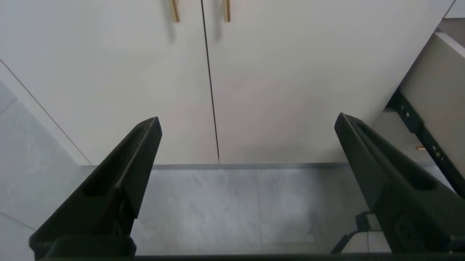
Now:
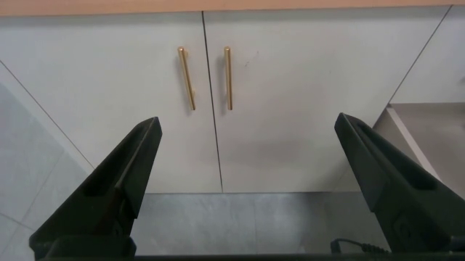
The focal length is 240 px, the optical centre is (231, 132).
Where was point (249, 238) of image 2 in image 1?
[251, 218]
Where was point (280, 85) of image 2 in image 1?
out of view
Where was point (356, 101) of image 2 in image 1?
[395, 14]
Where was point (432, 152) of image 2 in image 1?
out of view
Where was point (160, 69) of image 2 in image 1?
out of view
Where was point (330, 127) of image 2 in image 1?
[356, 60]
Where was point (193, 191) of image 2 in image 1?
[183, 160]
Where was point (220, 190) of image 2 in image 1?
[216, 161]
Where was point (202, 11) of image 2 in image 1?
out of view
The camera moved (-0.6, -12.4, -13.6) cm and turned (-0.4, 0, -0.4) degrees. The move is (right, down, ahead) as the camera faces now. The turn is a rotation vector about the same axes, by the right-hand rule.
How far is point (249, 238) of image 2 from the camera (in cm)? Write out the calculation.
Same point in image 1: (251, 218)
Lens distortion: small
With the camera's turn undone = (251, 218) rotated by (0.4, 0, 0.4) degrees = (250, 216)
Disparity in y = 216 - 238 = -22 px
Pixels from centre = 216 - 132 = 84 px
Depth = (focal length * move down - pixels from centre * move ahead) / disparity = (240 * (-12.4) - 84 * (-13.6)) / (-22) = (-2976 - (-1142.4)) / (-22) = -1833.6 / (-22) = 83.3 cm
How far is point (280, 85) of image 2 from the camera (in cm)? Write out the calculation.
Same point in image 1: out of view, so can't triangulate
Depth by eye ≈ 47.5 cm
